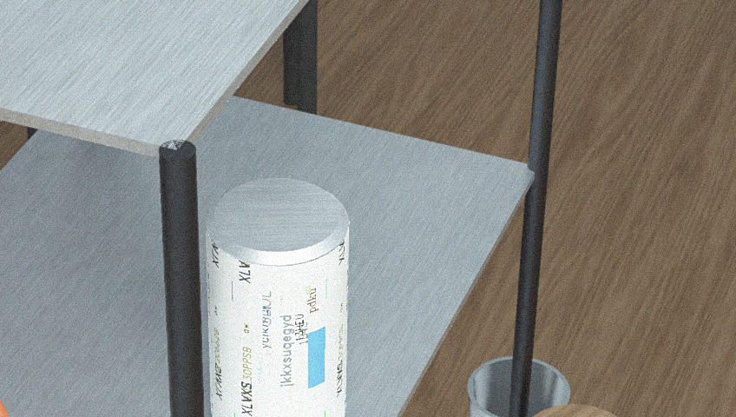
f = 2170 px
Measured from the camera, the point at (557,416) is 1.33 m away.
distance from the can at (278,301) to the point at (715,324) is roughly 2.16 m
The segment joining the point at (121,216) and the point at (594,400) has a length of 1.81 m.
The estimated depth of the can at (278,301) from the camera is 0.99 m.
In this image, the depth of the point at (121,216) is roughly 1.20 m.
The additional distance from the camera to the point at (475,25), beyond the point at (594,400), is 0.78 m.
